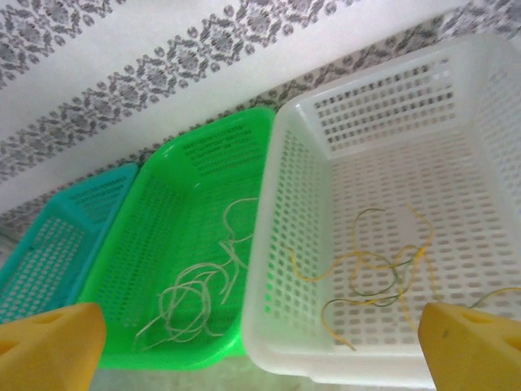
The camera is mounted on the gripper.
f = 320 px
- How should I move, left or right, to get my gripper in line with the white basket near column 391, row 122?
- It's right for the white basket near column 391, row 122.
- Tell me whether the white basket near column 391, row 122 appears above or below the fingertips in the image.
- The white basket near column 391, row 122 appears above the fingertips in the image.
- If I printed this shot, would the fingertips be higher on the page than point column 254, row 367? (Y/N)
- Y.
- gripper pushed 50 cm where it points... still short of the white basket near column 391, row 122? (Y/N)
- N
